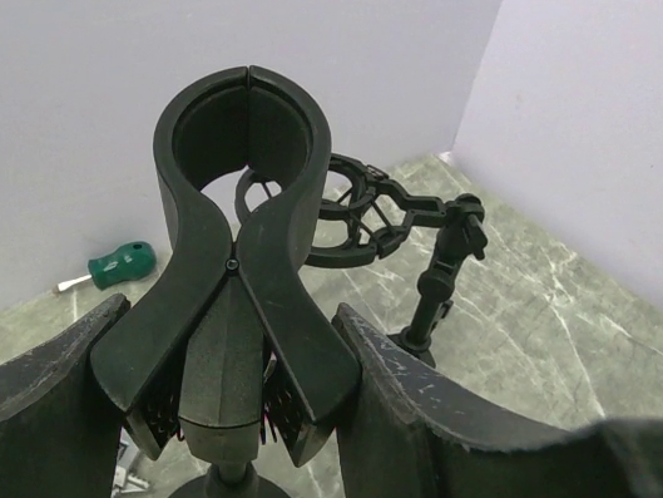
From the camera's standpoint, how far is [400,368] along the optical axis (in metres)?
0.100

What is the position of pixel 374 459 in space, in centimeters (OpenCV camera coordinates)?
(0.7, 3.7, 9.7)

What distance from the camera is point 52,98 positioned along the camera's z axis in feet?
1.204

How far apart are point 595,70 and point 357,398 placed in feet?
1.894

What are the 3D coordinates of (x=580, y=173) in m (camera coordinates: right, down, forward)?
(0.269, -0.082, 0.632)

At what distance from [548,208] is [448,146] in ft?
0.502

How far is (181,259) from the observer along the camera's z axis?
11.8cm

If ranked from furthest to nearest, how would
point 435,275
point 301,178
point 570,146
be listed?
point 570,146
point 435,275
point 301,178

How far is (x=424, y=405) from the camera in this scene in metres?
0.082

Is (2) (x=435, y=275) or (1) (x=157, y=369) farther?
(2) (x=435, y=275)

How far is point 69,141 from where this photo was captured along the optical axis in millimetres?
396

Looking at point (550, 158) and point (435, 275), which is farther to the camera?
point (550, 158)

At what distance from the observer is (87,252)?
1.545 ft

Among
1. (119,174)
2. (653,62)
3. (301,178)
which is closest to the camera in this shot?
(301,178)

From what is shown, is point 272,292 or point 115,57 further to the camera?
point 115,57

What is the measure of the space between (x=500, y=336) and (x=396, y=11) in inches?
12.75

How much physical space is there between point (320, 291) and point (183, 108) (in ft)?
1.277

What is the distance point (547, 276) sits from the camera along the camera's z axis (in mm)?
589

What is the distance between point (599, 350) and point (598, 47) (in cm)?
29.7

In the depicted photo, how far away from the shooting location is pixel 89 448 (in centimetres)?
9.5

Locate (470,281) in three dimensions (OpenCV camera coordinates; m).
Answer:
(0.136, 0.033, 0.564)

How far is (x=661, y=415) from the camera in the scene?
0.481 metres

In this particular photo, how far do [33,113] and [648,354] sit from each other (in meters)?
0.561
